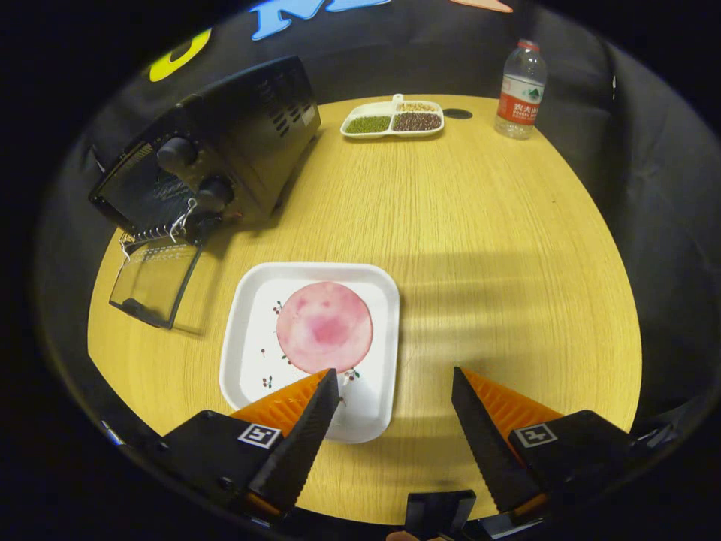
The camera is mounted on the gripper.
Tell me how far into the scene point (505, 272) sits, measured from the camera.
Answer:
approximately 16.1 cm
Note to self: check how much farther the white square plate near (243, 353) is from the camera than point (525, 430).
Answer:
approximately 12.9 cm
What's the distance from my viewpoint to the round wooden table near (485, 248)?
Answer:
approximately 17.5 cm
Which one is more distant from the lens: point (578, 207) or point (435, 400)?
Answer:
point (578, 207)
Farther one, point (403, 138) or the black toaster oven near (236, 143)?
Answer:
point (403, 138)
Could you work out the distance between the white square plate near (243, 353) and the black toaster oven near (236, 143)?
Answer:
approximately 21.0 cm
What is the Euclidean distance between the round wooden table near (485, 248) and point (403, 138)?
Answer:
approximately 23.2 cm
